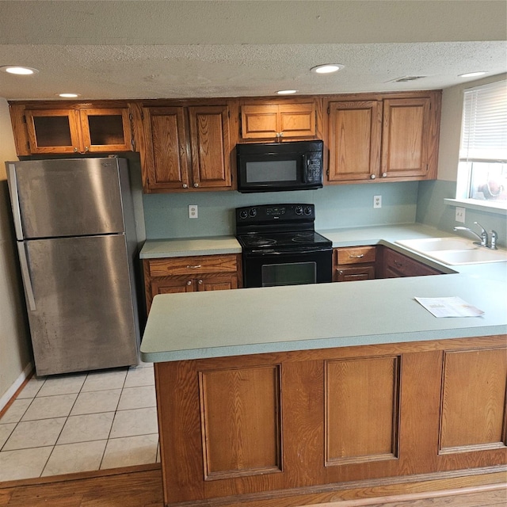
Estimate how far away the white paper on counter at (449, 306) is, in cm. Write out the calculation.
Opposite edges: (414, 298), (484, 313)
Real size ≈ 30.8 cm
Size in pixels = √((484 - 414)² + (313 - 298)²) = 72 px
Focal length ≈ 420 px
Depth = focal length · real size / size in pixels = 420 · 30.8 / 72 = 179.7 cm
